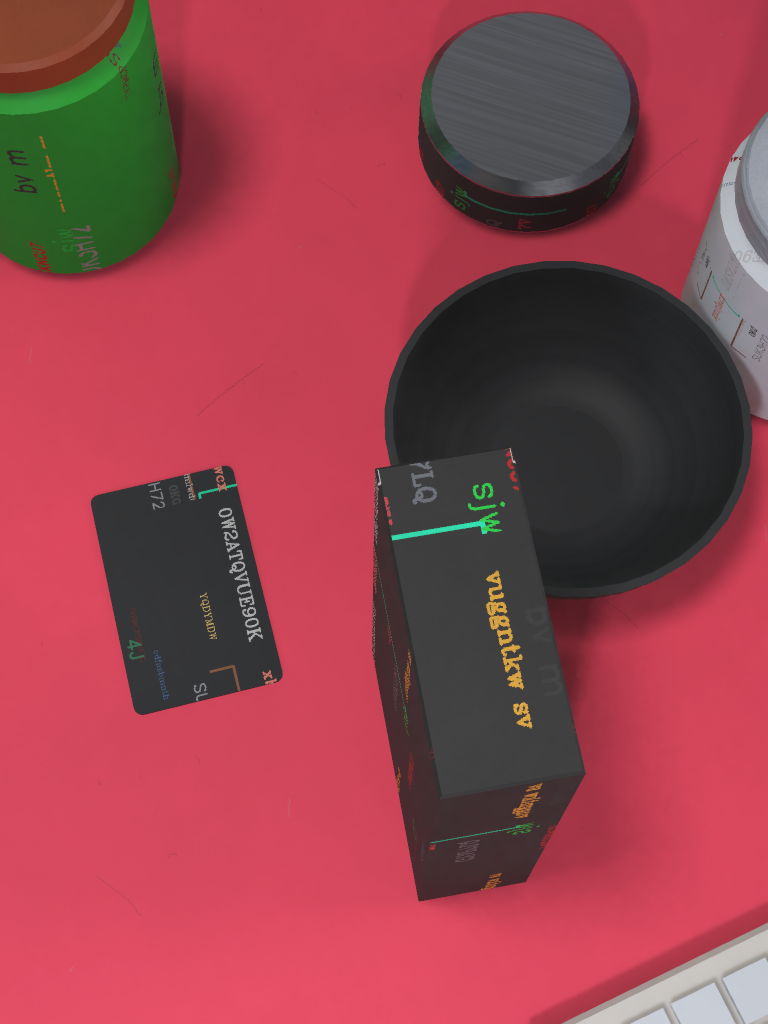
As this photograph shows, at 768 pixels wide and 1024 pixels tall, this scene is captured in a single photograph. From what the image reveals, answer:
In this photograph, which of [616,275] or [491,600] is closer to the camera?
[491,600]

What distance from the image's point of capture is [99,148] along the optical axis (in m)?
0.592

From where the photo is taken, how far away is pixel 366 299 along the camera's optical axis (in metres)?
0.663

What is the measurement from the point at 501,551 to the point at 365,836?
17.9cm

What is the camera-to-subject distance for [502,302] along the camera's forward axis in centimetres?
62.7

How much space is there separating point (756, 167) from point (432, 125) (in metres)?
0.143

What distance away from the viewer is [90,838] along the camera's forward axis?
58.6 centimetres

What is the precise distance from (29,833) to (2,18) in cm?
27.2

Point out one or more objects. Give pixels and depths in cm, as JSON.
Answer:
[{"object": "can", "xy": [527, 121], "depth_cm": 65.2}, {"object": "bowl", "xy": [582, 416], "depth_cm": 64.2}]

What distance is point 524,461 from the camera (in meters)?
0.635

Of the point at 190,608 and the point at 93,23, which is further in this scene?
the point at 190,608

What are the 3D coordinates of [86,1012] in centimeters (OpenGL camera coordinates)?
(-9.9, -16.6, -56.5)

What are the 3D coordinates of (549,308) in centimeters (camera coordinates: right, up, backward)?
(6.1, 7.6, -63.3)

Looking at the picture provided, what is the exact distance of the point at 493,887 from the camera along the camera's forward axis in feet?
1.901

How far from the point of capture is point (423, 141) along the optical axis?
2.187ft

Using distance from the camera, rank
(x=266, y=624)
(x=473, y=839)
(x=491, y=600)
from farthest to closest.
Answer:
(x=266, y=624) > (x=473, y=839) > (x=491, y=600)

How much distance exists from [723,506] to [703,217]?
148 millimetres

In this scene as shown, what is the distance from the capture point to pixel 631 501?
0.629 metres
